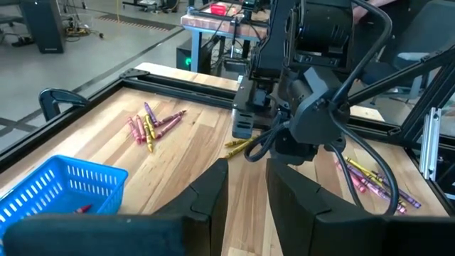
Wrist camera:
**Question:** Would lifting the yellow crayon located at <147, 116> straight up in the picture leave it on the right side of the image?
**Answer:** No

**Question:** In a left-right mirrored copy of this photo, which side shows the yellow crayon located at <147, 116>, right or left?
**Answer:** Right

